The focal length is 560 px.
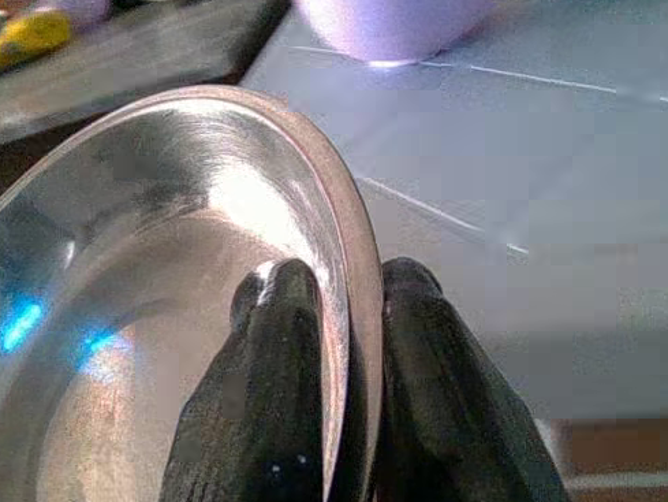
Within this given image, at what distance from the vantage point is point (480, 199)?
8.12 inches

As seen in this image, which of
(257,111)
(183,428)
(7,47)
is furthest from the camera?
(7,47)

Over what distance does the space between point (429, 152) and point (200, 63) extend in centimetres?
37.1

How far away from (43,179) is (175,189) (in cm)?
4.4

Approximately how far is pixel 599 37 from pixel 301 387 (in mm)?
275

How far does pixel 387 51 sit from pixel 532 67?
86 mm

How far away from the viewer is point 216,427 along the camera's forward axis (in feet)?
0.199

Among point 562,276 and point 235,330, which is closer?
point 235,330

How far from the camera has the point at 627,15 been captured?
0.286 metres

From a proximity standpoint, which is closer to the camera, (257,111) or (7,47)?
(257,111)

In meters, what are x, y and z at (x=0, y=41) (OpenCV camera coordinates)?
(-0.552, -0.346, 0.892)

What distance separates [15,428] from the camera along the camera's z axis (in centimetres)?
16.1

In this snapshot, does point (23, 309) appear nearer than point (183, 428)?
No

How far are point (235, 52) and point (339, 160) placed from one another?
0.493 metres

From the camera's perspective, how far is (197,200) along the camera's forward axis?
160 millimetres

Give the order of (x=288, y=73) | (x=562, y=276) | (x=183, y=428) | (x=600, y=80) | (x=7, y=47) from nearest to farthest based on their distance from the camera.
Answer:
(x=183, y=428)
(x=562, y=276)
(x=600, y=80)
(x=288, y=73)
(x=7, y=47)

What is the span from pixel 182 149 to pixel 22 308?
0.078 m

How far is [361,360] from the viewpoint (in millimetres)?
76

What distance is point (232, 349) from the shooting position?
0.229 feet

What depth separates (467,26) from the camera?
1.011ft

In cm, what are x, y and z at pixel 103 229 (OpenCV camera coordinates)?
(-7.4, -0.7, 17.3)

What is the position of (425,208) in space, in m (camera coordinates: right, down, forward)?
(0.034, -0.016, 0.212)

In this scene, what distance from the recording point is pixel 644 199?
180 millimetres
